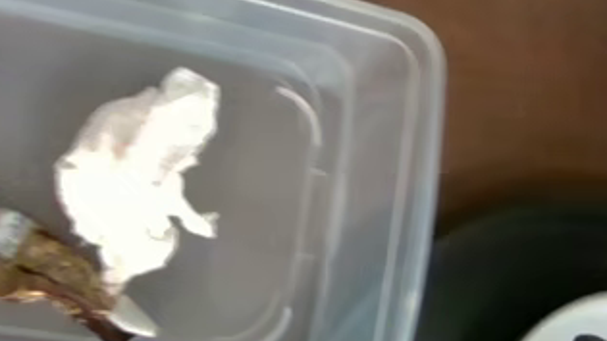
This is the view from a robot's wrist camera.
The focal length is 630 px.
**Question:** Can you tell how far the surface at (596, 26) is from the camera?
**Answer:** I'd say 0.42 meters.

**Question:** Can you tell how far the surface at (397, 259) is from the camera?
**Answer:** I'd say 0.27 meters.

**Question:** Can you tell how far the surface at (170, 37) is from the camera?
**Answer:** I'd say 0.34 meters.

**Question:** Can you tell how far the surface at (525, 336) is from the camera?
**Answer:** I'd say 0.38 meters.

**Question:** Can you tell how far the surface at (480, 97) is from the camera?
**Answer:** I'd say 0.39 meters.

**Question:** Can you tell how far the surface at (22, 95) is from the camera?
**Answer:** I'd say 0.32 meters.

